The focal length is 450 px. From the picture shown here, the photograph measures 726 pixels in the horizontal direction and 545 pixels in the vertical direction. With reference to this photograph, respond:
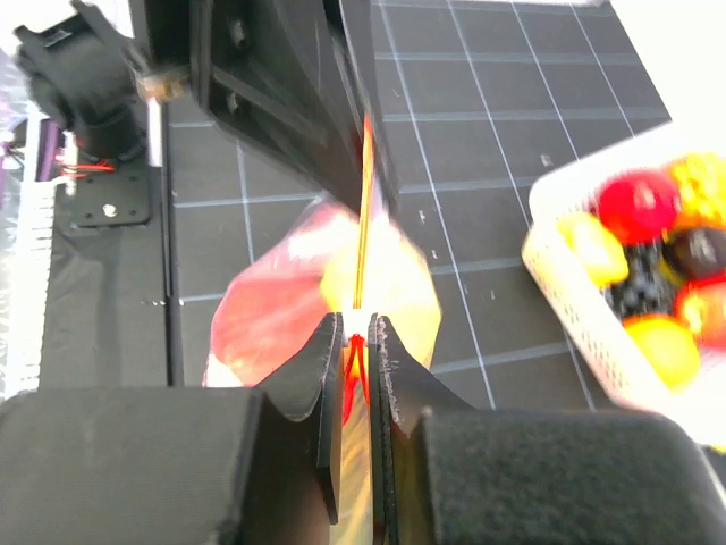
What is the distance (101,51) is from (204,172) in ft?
0.497

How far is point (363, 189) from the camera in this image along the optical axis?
0.519 feet

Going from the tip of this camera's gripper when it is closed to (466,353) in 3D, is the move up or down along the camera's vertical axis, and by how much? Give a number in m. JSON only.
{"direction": "down", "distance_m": 0.066}

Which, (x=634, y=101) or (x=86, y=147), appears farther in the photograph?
(x=634, y=101)

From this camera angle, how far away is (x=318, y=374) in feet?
0.307

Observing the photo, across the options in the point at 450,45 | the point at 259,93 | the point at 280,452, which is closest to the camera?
the point at 280,452

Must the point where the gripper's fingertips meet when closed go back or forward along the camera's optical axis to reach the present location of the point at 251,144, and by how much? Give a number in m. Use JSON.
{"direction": "forward", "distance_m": 0.028}

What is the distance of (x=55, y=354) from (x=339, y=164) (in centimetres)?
36.1

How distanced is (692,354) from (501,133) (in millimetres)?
333

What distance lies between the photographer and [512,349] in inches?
18.44

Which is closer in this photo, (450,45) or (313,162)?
(313,162)

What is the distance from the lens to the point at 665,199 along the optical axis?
0.434 m

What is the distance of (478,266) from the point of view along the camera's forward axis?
1.635 feet

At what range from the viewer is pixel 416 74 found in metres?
0.590

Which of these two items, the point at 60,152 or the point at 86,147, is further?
the point at 60,152

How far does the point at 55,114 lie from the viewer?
1.205 feet

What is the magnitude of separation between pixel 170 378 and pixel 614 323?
39.2cm

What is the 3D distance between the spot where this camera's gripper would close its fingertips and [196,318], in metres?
0.316

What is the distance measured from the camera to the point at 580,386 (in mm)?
466

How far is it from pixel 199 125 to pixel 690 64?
69.0cm

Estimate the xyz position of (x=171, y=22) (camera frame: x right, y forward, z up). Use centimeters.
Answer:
(-6.6, 15.1, 8.6)

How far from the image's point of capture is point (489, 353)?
0.461m

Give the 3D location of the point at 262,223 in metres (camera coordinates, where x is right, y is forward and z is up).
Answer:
(-0.108, 0.472, 0.052)

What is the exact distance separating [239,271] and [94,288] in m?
0.133

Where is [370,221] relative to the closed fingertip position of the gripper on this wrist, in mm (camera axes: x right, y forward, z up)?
(5, 12, 36)

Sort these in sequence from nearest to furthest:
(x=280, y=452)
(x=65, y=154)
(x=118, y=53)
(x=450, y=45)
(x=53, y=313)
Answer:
(x=280, y=452)
(x=118, y=53)
(x=53, y=313)
(x=65, y=154)
(x=450, y=45)

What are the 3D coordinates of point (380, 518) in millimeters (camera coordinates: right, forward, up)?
(3, 76, -43)
